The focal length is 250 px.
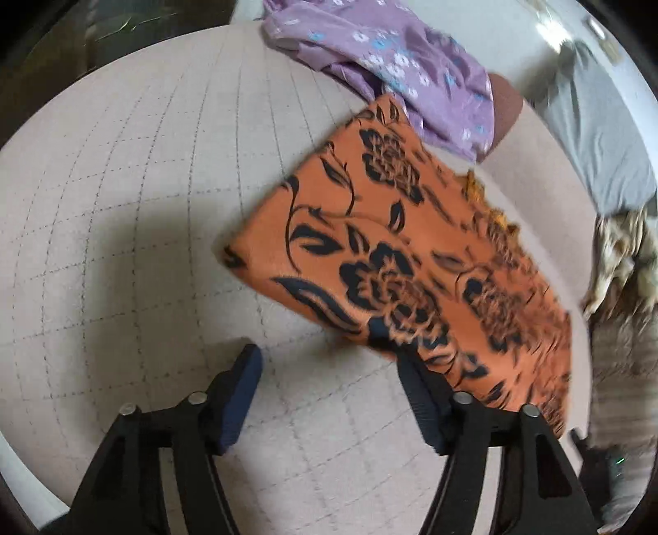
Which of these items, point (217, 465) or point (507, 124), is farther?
point (507, 124)

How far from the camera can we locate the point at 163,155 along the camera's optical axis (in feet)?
0.43

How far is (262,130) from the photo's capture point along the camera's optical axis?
18.0 centimetres

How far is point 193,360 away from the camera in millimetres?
101

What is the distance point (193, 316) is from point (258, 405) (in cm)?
5.3

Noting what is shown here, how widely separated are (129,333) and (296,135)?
19.8 cm

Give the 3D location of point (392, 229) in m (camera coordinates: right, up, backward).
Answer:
(0.041, 0.034, -0.156)

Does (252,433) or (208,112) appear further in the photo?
(208,112)

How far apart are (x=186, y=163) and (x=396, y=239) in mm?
150

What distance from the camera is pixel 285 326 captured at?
0.13 meters

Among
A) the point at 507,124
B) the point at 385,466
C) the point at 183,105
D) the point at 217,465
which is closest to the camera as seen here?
the point at 217,465

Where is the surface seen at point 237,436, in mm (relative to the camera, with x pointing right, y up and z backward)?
(-31, -53, -71)

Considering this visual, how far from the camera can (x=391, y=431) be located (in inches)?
5.07

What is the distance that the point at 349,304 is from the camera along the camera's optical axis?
116 mm

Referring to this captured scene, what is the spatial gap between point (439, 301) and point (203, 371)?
0.14 metres

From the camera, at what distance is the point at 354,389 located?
0.429 ft

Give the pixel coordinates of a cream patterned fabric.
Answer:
[620,255]

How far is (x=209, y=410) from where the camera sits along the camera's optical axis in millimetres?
67

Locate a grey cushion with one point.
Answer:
(591, 136)
